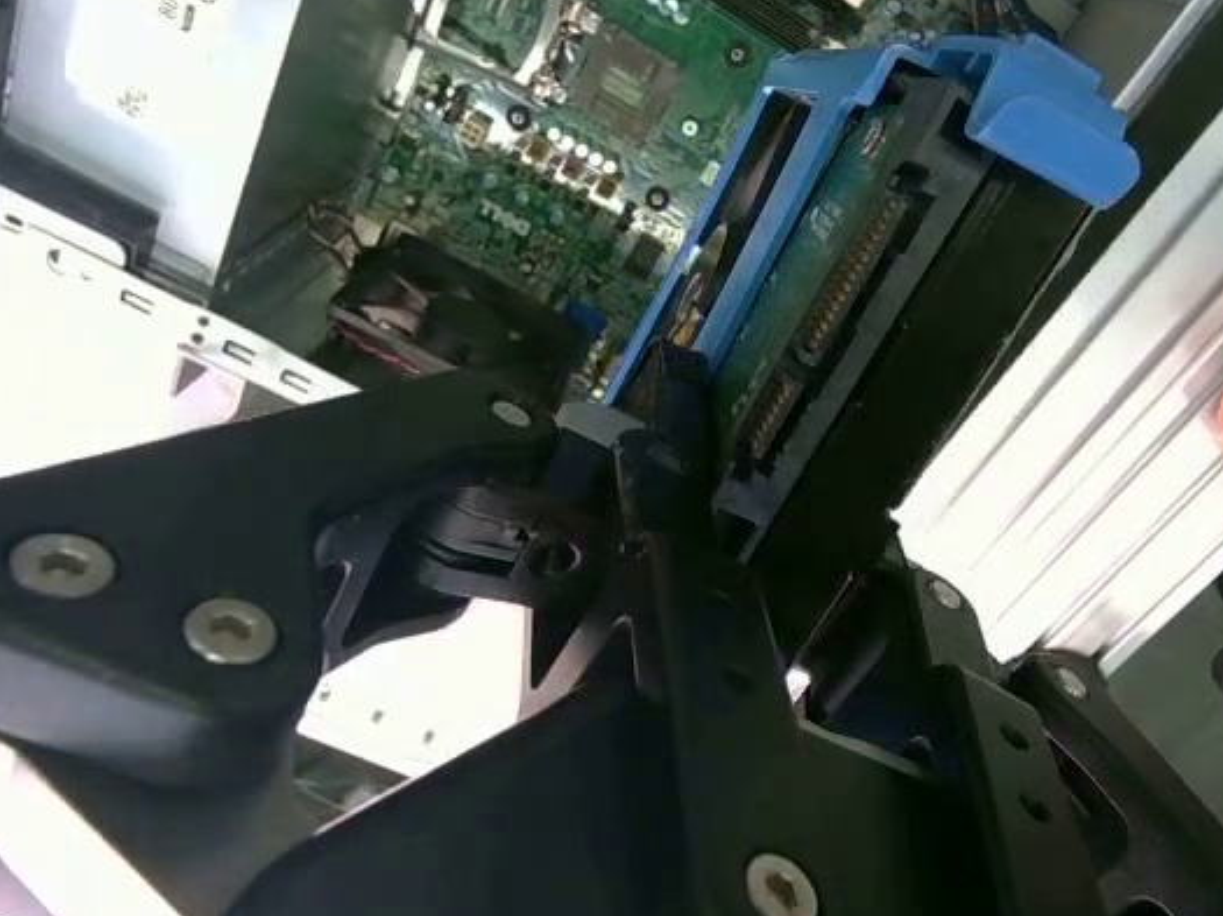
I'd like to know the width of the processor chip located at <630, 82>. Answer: Close to 4.2 cm.
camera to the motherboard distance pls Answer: 41.8 cm, roughly.
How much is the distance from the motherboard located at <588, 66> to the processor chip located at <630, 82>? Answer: That's roughly 2.0 cm.
